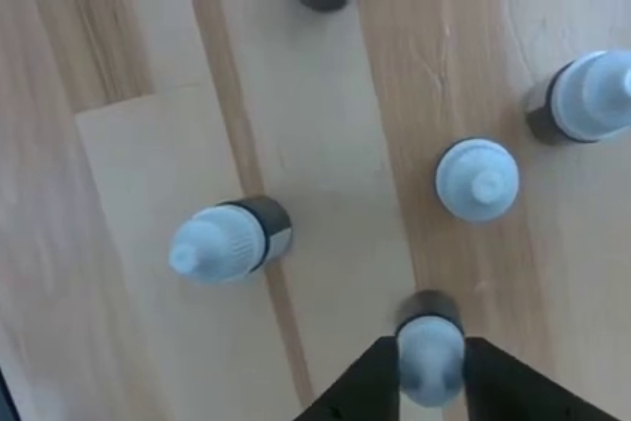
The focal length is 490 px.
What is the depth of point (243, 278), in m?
0.147
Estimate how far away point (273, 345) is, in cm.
15.1
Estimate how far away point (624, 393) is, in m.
0.145
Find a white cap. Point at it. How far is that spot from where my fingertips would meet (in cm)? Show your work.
Where the fingertips would meet: at (431, 353), depth ≈ 10.9 cm
White cap: at (220, 244), depth ≈ 10.2 cm
Ahead = object depth - fingertip depth = 10.2 - 10.9 = -0.7 cm
Right of the fingertips ≈ -4.5 cm
Down from the fingertips ≈ -2.4 cm
Distance = sqrt(ahead^2 + right^2 + down^2) = sqrt((-0.7)^2 + (-4.5)^2 + (-2.4)^2) = 5.1 cm
